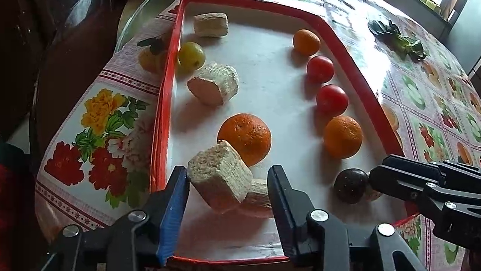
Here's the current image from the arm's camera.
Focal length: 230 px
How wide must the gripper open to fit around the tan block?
2.8 cm

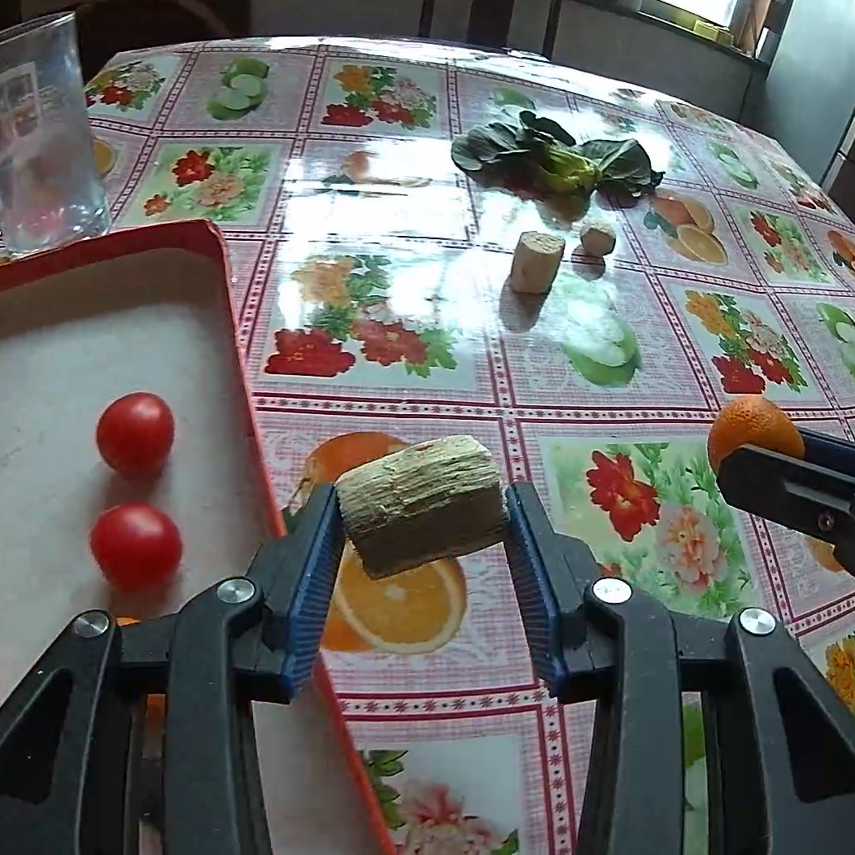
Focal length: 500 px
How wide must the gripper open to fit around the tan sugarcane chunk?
3.6 cm

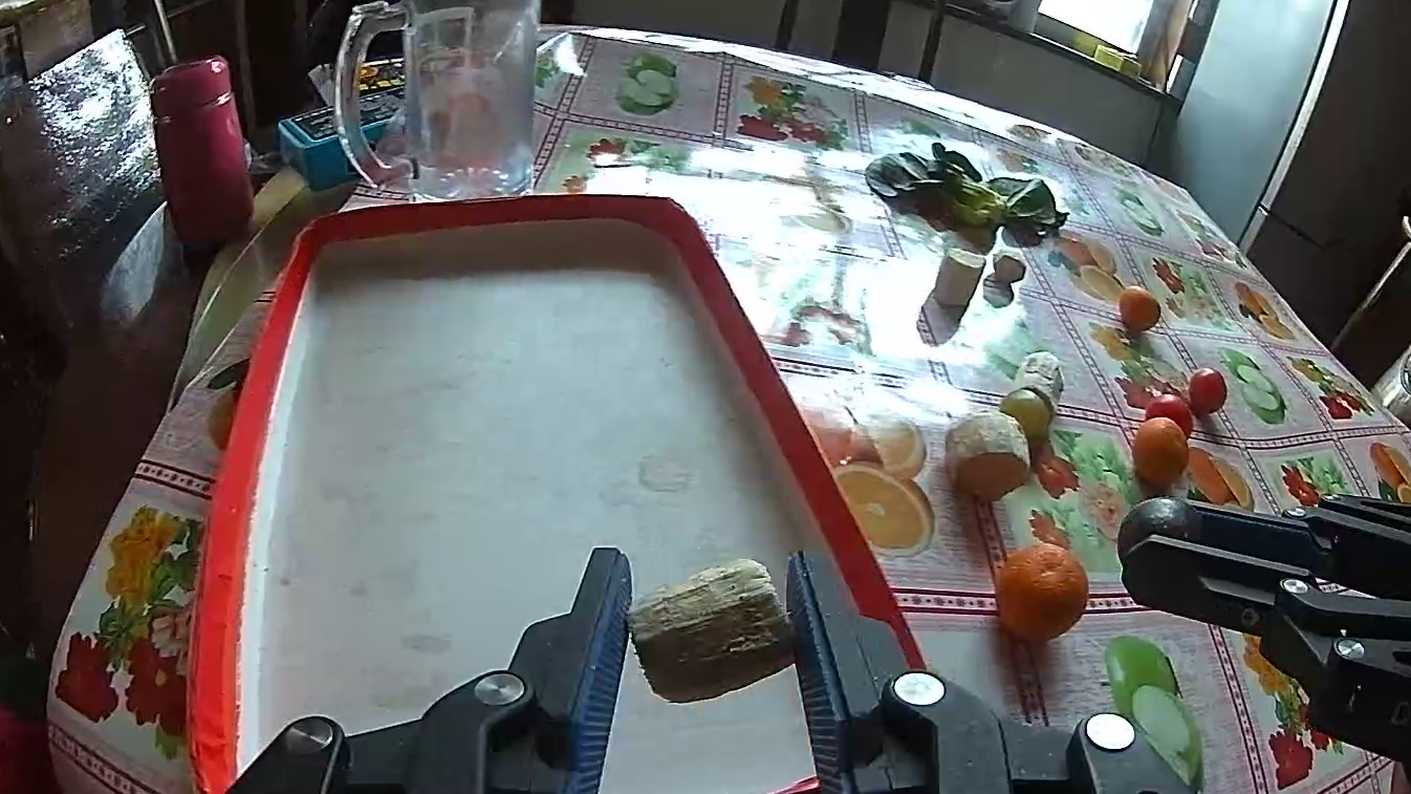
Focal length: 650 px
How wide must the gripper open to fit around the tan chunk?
2.8 cm

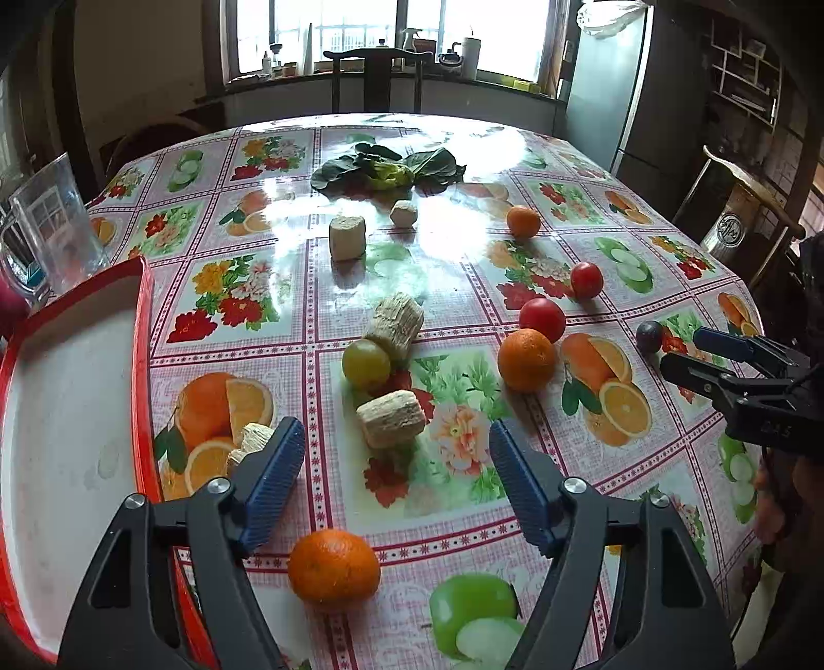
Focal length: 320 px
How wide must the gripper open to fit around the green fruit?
2.5 cm

